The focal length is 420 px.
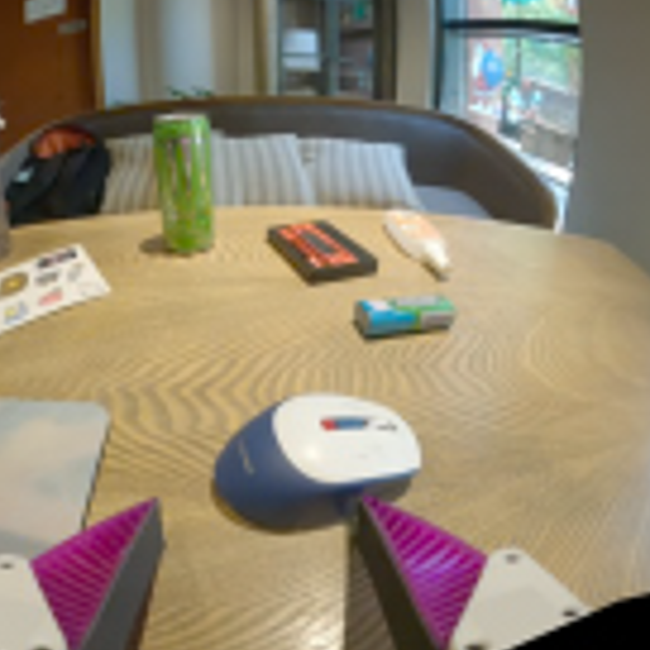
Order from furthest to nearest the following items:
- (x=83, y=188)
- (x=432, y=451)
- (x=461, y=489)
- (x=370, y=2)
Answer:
(x=370, y=2) → (x=83, y=188) → (x=432, y=451) → (x=461, y=489)

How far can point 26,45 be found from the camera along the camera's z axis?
73.85 inches

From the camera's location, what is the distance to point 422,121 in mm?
1401

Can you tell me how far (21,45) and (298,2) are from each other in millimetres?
1988

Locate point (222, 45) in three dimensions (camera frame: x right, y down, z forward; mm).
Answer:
(-587, -1881, 2272)

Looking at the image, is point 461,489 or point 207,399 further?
point 207,399

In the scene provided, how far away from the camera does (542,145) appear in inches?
60.06

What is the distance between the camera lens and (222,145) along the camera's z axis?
121.6 cm

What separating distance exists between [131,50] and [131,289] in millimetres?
2762

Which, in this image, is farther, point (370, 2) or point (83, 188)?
point (370, 2)

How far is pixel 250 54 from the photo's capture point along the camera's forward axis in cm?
237.3

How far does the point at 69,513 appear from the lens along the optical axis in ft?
0.57

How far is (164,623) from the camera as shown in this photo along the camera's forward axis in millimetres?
139

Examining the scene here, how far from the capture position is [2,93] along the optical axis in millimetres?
1985

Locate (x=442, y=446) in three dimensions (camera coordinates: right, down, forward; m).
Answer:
(0.075, 0.074, 0.245)

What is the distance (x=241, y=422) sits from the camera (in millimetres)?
247

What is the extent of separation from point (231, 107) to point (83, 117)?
1.926 feet

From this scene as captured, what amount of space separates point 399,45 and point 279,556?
2843mm

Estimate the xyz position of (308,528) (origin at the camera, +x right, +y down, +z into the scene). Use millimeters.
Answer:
(-5, 101, 193)

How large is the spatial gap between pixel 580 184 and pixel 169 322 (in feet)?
4.65

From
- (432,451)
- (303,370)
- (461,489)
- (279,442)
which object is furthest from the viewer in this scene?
(303,370)

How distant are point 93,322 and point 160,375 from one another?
10.2cm
